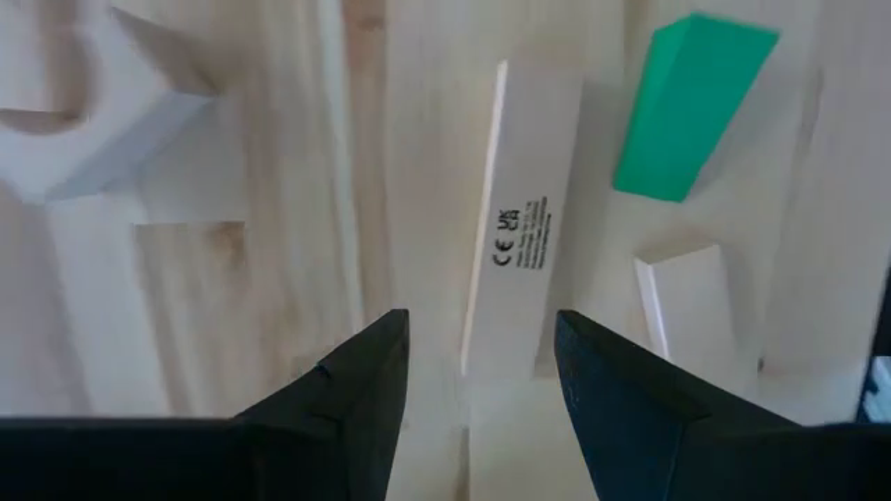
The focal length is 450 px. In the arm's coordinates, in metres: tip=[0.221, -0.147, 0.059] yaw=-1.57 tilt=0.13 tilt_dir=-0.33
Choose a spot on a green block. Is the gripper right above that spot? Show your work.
Green block: pixel (691, 103)
Spot straight below the gripper: (464, 255)
Gap right in the picture ≈ 0.080 m
Gap up in the picture ≈ 0.060 m
Picture right, in the arm's axes = (cos(yaw), sin(yaw)) = (cos(-1.57), sin(-1.57)) = (0.001, -1.000)
Picture up, in the arm's axes = (-sin(yaw), cos(yaw)) = (1.000, 0.001)
Move = gap right × picture right + gap up × picture up = 0.080 × (0.001, -1.000) + 0.060 × (1.000, 0.001) = (0.060, -0.080) m
Goal = tip + move = (0.221, -0.147) + (0.060, -0.080) = (0.281, -0.227) m
Length of the move = √(0.060² + (-0.080)²) = 0.100 m
Lined up (within 0.02 m)? 0.100 ≥ 0.02, so no
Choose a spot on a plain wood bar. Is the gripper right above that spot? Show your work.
Plain wood bar: pixel (518, 265)
Spot straight below the gripper: (464, 255)
Gap right in the picture ≈ 0.023 m
Gap up in the picture ≈ -0.004 m
Picture right, in the arm's axes = (cos(yaw), sin(yaw)) = (cos(-1.57), sin(-1.57)) = (0.001, -1.000)
Picture up, in the arm's axes = (-sin(yaw), cos(yaw)) = (1.000, 0.001)
Move = gap right × picture right + gap up × picture up = 0.023 × (0.001, -1.000) + (-0.004) × (1.000, 0.001) = (-0.004, -0.023) m
Goal = tip + move = (0.221, -0.147) + (-0.004, -0.023) = (0.217, -0.170) m
Length of the move = √((-0.004)² + (-0.023)²) = 0.023 m
Lined up (within 0.02 m)? 0.023 ≥ 0.02, so no
